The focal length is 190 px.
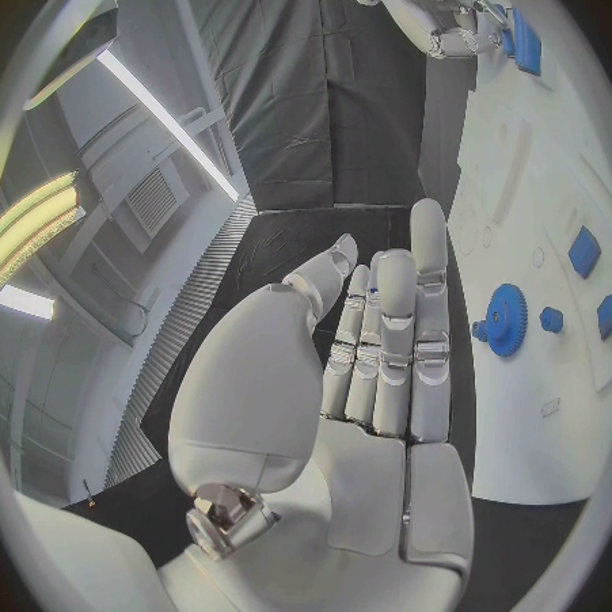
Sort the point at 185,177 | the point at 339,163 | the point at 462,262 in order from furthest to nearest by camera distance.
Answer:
1. the point at 185,177
2. the point at 339,163
3. the point at 462,262

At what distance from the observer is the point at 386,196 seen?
49.63 inches

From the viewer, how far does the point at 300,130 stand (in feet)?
3.53

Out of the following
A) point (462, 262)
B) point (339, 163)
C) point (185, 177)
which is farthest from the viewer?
point (185, 177)

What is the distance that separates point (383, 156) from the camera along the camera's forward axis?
3.492ft

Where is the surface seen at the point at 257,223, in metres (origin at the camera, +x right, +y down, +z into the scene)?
(-0.450, -0.611, 1.621)

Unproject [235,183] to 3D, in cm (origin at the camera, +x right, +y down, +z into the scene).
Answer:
(-76.6, -106.4, 177.9)

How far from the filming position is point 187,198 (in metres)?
1.59

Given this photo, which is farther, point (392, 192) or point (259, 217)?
point (259, 217)

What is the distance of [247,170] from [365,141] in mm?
952

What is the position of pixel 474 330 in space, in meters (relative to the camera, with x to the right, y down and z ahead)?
(0.242, 0.026, 0.200)

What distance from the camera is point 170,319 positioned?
1.28 metres

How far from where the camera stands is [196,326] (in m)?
1.22

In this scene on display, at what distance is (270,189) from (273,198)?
0.08 meters

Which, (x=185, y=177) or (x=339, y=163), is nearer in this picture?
(x=339, y=163)

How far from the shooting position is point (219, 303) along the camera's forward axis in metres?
1.27

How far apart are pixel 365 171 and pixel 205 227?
1.55 metres

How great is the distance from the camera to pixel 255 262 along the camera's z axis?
1.38 metres

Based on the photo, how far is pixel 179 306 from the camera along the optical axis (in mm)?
1331

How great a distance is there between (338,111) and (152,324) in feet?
6.20

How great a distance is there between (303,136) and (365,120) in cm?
43.3

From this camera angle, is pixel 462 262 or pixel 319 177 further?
pixel 319 177

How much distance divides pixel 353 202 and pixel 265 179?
0.75m
